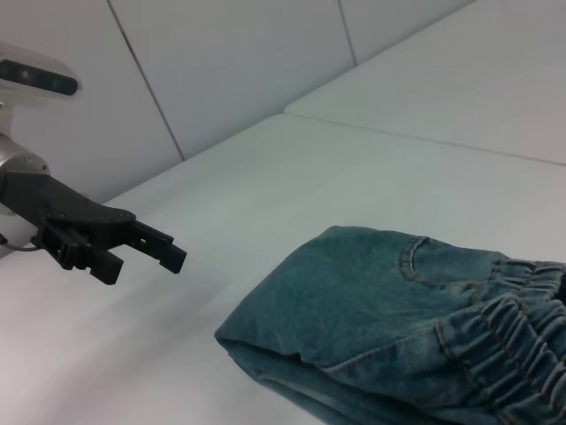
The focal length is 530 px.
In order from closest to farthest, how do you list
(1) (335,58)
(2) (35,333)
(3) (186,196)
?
(2) (35,333) → (3) (186,196) → (1) (335,58)

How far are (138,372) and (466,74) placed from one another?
62.5 centimetres

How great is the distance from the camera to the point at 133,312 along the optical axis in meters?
0.550

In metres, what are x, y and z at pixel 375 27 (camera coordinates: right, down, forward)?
(0.169, -0.363, 1.052)

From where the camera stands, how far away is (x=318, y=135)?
807 mm

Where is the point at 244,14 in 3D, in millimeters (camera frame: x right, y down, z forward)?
(-74, -333, 902)

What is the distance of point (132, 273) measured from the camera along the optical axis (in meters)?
0.626

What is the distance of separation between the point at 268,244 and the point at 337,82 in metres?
0.530

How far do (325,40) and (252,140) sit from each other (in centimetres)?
26.2

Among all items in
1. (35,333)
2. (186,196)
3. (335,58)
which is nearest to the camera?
(35,333)

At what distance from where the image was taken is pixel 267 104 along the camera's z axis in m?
0.977

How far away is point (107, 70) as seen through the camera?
2.670 feet

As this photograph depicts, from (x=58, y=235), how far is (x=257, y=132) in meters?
0.555

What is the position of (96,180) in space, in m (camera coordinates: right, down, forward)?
(-0.307, -0.054, 0.861)

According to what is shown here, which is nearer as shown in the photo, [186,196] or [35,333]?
[35,333]

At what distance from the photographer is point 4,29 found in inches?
28.79

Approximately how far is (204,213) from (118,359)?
10.06 inches

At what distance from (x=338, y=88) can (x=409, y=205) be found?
19.34 inches

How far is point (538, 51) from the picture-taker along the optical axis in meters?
0.782

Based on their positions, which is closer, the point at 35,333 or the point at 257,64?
the point at 35,333

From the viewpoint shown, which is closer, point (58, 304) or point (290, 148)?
point (58, 304)

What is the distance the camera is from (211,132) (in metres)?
0.936

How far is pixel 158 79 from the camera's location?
0.858 meters
